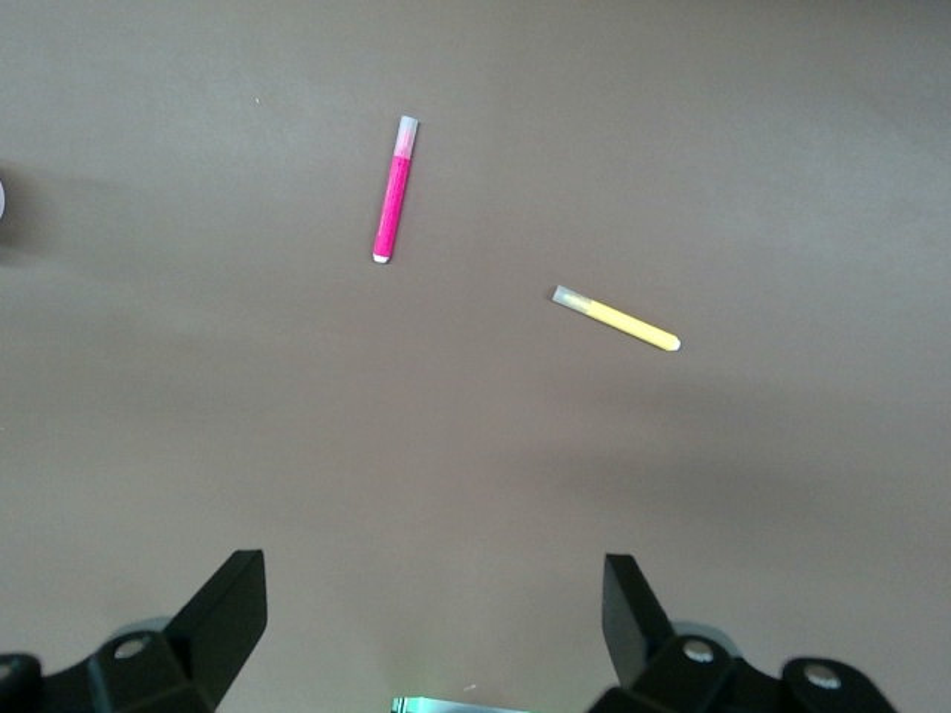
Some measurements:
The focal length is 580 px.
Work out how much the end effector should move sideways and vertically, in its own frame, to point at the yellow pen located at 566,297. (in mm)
right 100 millimeters, then up 72 millimeters
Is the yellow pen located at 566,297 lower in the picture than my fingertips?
no
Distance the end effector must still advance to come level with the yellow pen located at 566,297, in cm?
40.5 centimeters
